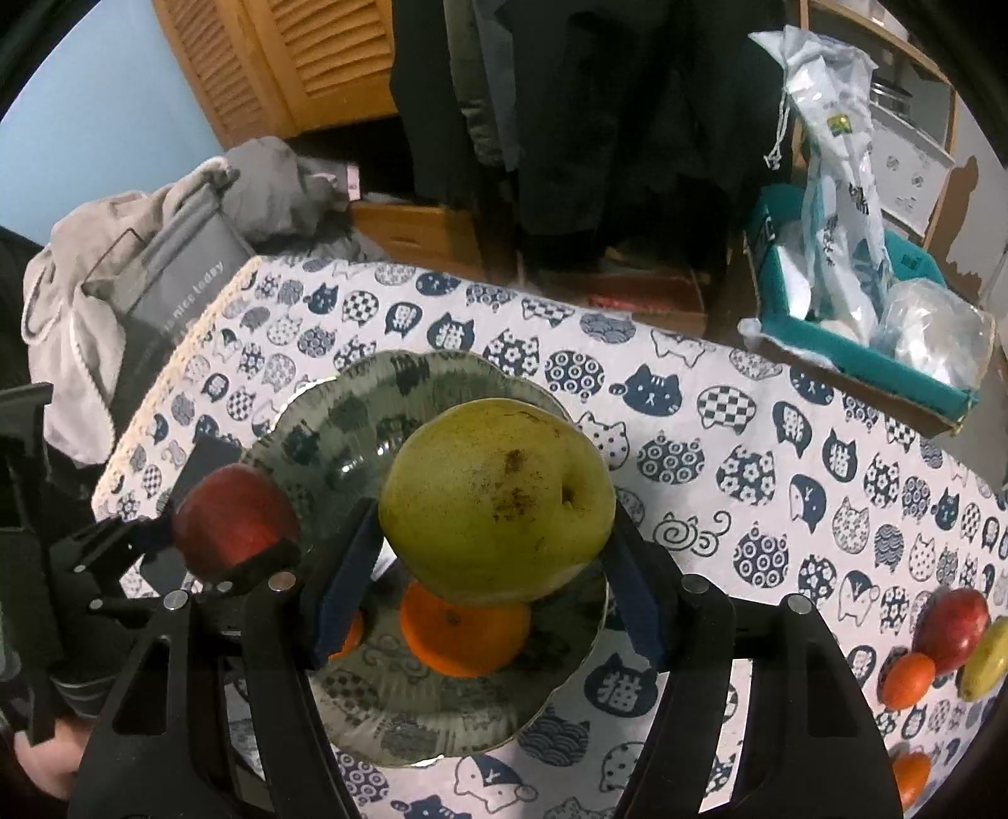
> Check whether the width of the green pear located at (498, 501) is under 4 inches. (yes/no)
yes
